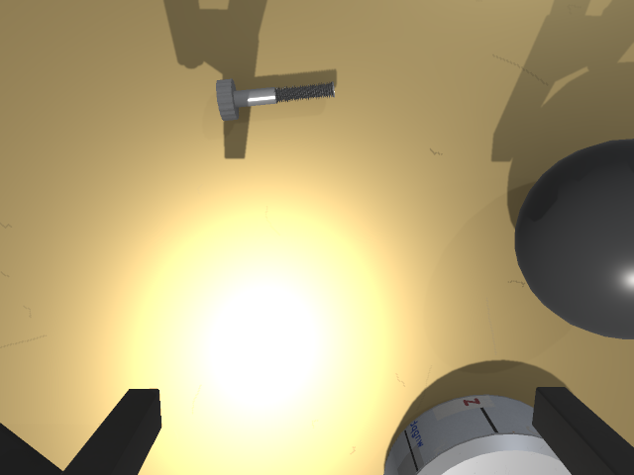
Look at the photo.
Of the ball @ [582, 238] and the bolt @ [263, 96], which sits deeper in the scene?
the bolt

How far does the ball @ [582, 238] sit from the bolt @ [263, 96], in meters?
about 0.114 m

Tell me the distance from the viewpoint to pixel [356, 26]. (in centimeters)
about 17.2 cm

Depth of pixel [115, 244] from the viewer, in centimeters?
about 19.0 cm

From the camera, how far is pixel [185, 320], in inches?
about 7.8 in

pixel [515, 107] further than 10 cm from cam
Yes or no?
yes

